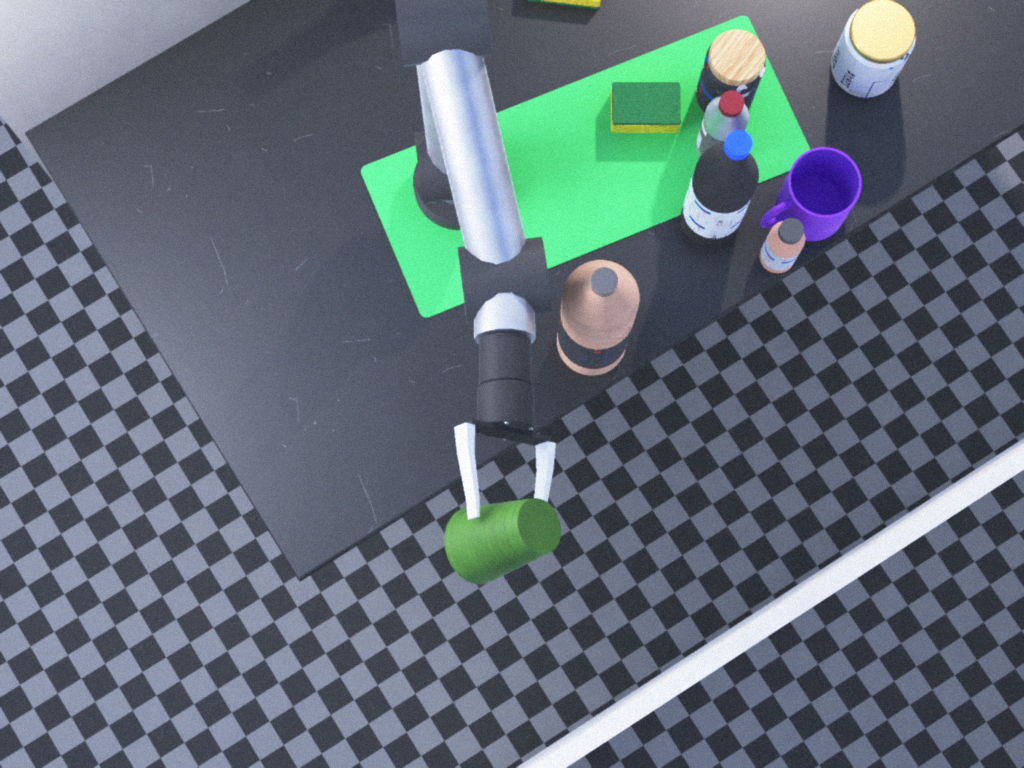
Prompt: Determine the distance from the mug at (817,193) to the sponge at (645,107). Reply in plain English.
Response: 0.25 m

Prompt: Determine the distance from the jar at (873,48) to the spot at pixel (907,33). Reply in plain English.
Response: 0.05 m

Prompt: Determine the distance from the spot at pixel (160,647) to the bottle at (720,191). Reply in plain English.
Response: 1.39 m

